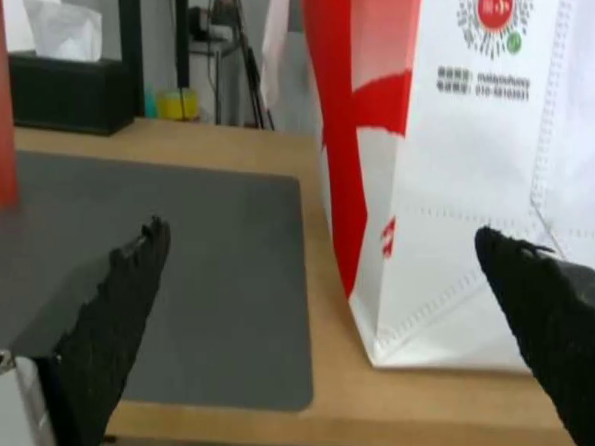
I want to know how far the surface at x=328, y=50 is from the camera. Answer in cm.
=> 28.8 cm.
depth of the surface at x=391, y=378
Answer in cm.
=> 27.5 cm.
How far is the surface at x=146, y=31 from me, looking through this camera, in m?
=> 1.077 m.
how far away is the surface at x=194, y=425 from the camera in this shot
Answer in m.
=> 0.243 m.
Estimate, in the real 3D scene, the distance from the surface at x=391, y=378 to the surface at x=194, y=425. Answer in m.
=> 0.142 m.
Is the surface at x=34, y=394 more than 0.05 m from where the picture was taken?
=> Yes.
